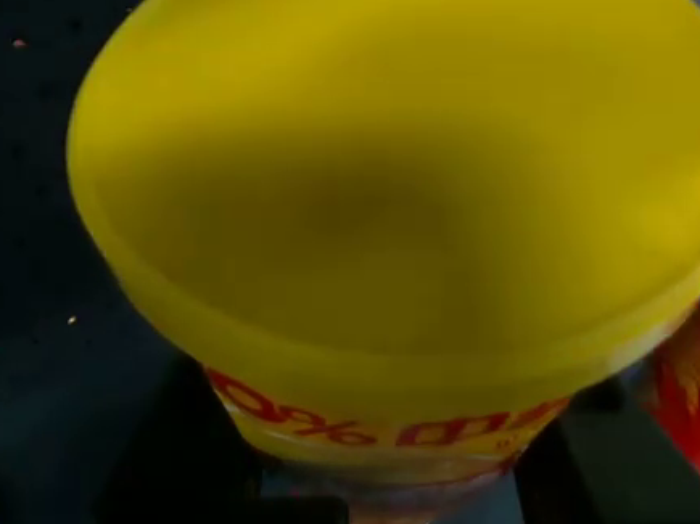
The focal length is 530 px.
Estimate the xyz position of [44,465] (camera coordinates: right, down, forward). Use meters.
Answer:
(-0.187, 0.125, 0.312)

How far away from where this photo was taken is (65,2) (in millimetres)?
246

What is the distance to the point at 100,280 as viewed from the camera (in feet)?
1.125

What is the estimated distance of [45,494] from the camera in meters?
0.301

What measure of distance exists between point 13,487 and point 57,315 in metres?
0.106

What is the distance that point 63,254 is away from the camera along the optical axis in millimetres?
319

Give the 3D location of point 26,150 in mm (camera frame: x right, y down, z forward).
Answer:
(-171, -59, 273)

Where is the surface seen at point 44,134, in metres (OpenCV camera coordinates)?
(-0.162, -0.068, 0.274)

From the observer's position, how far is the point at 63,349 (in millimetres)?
352

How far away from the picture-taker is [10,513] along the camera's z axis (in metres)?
0.293

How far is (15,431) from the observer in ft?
1.066

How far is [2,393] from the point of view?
33.8cm

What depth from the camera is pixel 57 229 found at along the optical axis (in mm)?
305

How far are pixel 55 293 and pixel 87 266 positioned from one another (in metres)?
0.028
